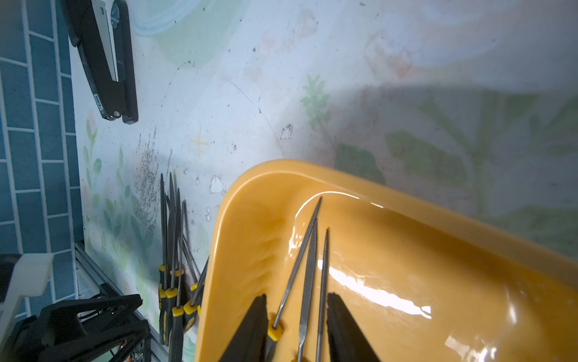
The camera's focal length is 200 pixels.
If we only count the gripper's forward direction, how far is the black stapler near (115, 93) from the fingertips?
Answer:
9.1 inches
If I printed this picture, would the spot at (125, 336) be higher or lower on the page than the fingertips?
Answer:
lower
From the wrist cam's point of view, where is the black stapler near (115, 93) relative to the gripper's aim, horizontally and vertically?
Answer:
left: 9.3 inches and up: 2.8 inches
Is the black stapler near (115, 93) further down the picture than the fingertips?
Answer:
no
